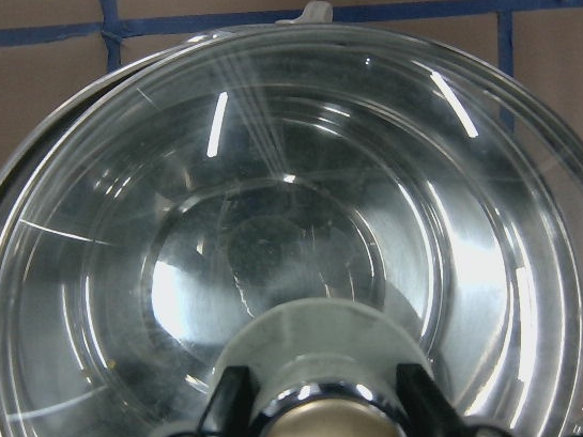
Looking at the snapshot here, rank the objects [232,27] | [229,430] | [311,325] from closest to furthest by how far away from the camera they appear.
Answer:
1. [229,430]
2. [311,325]
3. [232,27]

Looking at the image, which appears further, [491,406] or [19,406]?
[491,406]

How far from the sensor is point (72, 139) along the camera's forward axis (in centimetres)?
17.0

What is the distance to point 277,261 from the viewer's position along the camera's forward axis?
24.1 cm

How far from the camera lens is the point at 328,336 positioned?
0.15 m

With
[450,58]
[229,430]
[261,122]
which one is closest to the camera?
[229,430]

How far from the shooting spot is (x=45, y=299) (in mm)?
199

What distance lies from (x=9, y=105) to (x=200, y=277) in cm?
16.0

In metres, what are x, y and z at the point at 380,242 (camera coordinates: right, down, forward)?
(0.045, 0.012, 0.251)

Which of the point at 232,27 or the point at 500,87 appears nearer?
the point at 500,87

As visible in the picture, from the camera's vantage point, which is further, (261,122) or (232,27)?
(232,27)

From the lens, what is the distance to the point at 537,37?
311mm

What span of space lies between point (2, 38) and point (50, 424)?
0.702ft

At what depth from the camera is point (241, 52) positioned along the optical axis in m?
0.18

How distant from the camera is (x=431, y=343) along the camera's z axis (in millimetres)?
250

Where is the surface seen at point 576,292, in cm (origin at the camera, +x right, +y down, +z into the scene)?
(11.0, 2.9, 19.2)

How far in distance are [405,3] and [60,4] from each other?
203mm

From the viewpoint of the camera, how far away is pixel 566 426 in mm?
196

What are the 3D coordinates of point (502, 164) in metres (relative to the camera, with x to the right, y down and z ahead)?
(0.083, -0.022, 0.195)

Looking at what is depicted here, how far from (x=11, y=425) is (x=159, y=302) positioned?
78 millimetres

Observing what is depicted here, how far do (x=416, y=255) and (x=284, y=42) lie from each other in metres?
0.13

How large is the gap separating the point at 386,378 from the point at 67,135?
0.428 ft

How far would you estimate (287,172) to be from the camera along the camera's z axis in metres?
0.24
